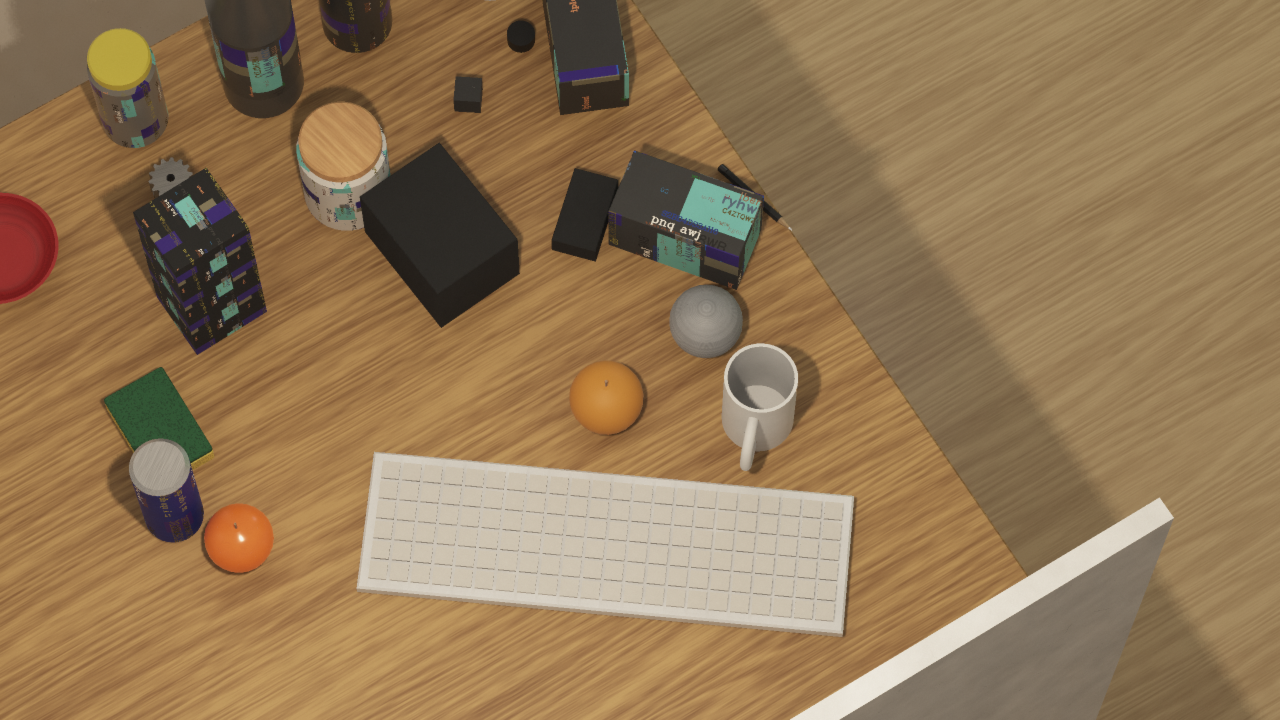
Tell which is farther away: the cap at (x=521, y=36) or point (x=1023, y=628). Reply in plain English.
Between the cap at (x=521, y=36) and point (x=1023, y=628), the one lying at greater depth is the cap at (x=521, y=36).
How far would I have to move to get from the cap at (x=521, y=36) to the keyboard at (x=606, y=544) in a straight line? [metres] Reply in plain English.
The straight-line distance between the cap at (x=521, y=36) and the keyboard at (x=606, y=544) is 0.51 meters.
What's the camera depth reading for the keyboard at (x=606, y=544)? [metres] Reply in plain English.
From the lens, the keyboard at (x=606, y=544) is about 3.62 meters away.
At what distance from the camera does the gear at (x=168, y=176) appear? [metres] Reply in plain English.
The gear at (x=168, y=176) is at a depth of 3.75 meters.
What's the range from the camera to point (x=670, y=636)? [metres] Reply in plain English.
The camera's distance to point (x=670, y=636) comes out to 3.61 meters.
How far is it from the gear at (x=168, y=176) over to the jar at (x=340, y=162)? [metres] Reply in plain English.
The Euclidean distance from the gear at (x=168, y=176) to the jar at (x=340, y=162) measures 0.20 meters.
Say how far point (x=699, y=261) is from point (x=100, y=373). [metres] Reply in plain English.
As the crow flies, point (x=699, y=261) to point (x=100, y=373) is 0.56 meters.
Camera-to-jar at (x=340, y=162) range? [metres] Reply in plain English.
The jar at (x=340, y=162) appears at a camera distance of 3.64 meters.
